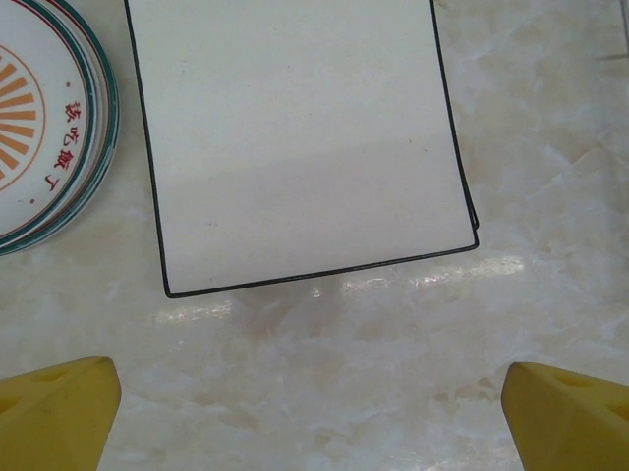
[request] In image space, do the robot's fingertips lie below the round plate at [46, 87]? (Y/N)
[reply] Y.
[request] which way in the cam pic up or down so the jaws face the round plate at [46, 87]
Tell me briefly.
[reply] It's up.
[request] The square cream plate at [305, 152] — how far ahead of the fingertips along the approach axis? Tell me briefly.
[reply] 19 centimeters more.
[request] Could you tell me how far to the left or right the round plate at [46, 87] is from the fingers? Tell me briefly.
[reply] For the round plate at [46, 87]: 18 centimeters left.
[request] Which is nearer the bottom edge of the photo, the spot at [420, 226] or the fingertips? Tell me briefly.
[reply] The fingertips are closer to the bottom edge than the spot at [420, 226].
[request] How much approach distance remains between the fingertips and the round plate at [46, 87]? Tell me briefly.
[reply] 20 centimeters ahead.
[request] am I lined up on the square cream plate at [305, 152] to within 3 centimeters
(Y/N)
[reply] Y
